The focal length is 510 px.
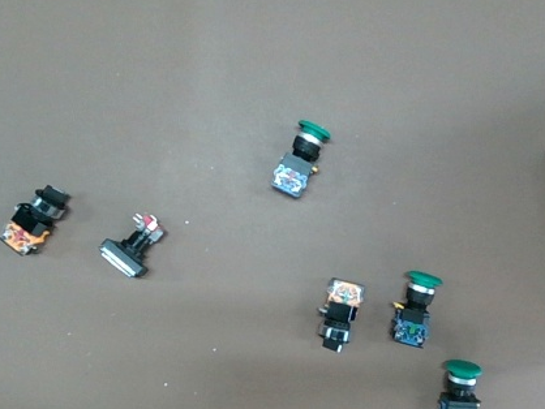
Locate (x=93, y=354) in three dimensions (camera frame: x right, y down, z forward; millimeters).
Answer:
(-200, 168, 555)

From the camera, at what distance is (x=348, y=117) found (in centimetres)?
56.1

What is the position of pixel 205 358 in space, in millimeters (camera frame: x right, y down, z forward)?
(-75, 172, 552)

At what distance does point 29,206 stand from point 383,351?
1.351 ft

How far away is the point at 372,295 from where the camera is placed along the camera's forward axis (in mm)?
551

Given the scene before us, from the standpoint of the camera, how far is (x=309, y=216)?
0.557 metres

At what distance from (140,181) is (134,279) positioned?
0.108 meters

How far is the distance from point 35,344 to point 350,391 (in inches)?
13.96

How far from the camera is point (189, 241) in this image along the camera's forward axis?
55.9cm

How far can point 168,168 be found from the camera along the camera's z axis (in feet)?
1.847

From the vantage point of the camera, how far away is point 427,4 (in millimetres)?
565

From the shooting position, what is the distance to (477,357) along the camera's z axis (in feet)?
1.790

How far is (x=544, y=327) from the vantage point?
546 mm

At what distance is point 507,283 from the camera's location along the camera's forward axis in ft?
1.801

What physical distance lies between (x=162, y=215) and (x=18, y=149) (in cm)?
17.3

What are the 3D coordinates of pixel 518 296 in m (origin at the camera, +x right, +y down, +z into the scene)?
(0.276, 0.103, 0.548)

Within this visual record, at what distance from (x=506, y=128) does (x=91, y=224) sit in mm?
471

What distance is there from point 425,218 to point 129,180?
0.329 metres
